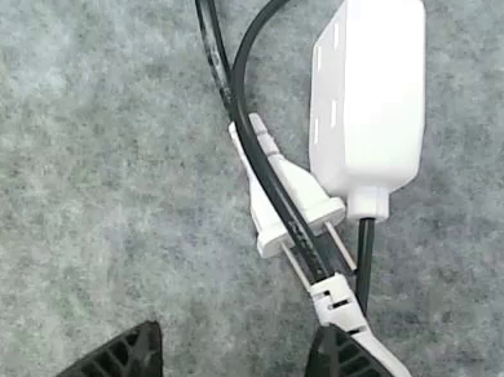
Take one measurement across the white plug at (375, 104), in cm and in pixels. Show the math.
Real span ≈ 2.7 cm
Opposite edges: (312, 102), (424, 107)
Apparent span = √((424 − 312)² + (107 − 102)²) = 112 px
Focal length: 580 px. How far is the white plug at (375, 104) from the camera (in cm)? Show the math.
Distance from the camera = focal length × real span ÷ apparent span = 580 × 2.7 ÷ 112 = 14.0 cm
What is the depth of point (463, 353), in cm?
15.0
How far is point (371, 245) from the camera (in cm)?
14.1
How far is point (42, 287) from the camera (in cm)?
14.4
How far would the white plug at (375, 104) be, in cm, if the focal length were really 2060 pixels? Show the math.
Distance from the camera = focal length × real span ÷ apparent span = 2060 × 2.7 ÷ 112 = 49.7 cm
